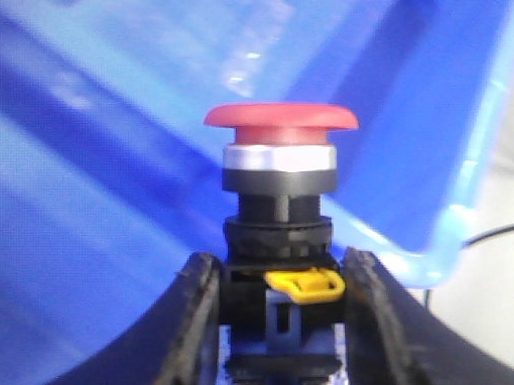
**In the real world, how long is the red button? Use mm. Reply in plain English.**
Roughly 36 mm at its longest.

